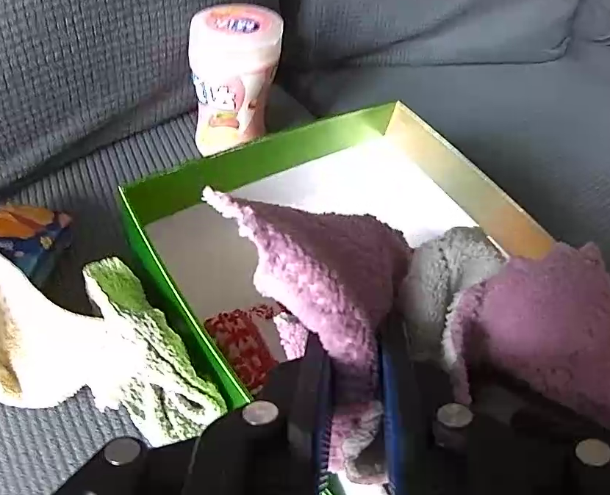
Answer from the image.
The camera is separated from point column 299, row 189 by 11.4 in.
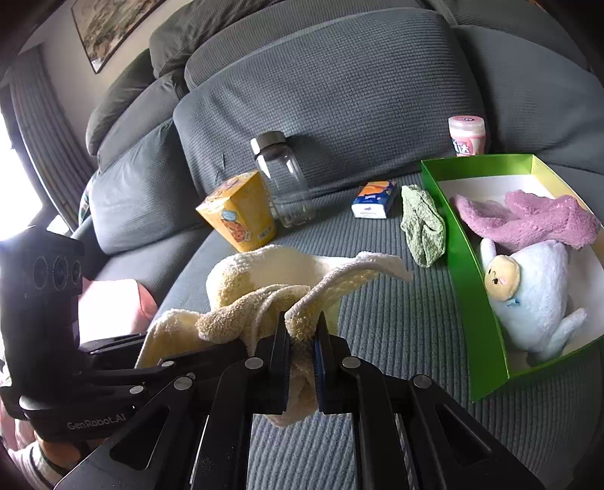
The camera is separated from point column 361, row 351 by 7.9 in.
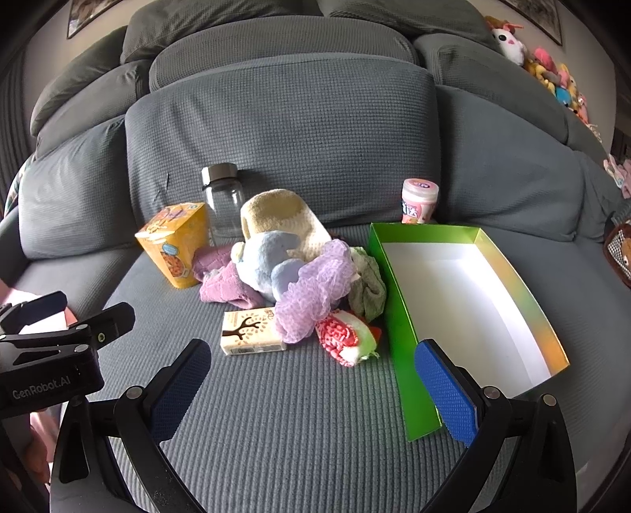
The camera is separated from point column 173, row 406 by 2.6 in.
